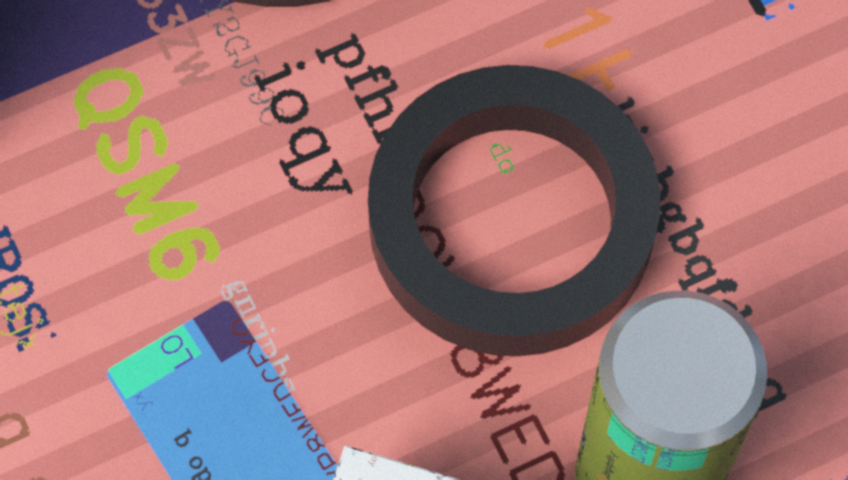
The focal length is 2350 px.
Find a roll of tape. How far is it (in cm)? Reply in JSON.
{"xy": [548, 116], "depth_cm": 89.7}
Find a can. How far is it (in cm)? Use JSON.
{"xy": [672, 391], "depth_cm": 73.6}
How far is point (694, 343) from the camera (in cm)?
74.2
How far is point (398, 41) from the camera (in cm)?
92.9
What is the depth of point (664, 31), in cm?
93.1
